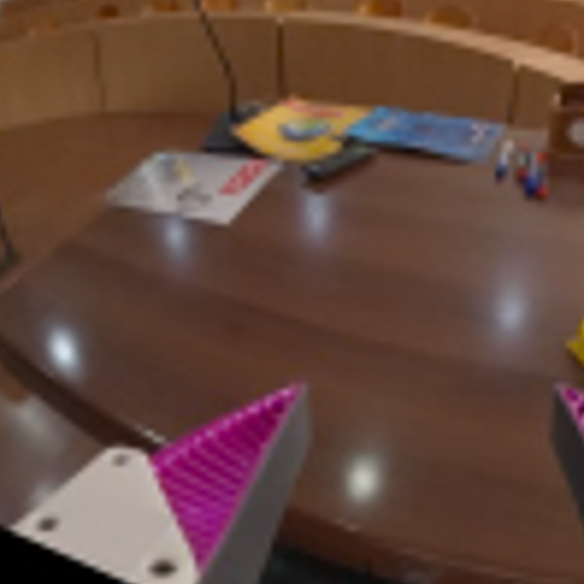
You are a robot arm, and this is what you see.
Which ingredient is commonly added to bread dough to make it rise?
Yeast
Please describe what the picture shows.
The picture shows a dark, glossy table bearing several flat, colourful printed items and other small objects, with gripper fingers in the foreground and a curved wooden partition behind.
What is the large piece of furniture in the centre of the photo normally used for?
Working at or placing items on
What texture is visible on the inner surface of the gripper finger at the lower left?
The inner surface is covered with a series of parallel ridges.
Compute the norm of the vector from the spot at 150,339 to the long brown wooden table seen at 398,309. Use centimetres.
29 cm
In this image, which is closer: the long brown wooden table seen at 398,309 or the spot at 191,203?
the long brown wooden table seen at 398,309
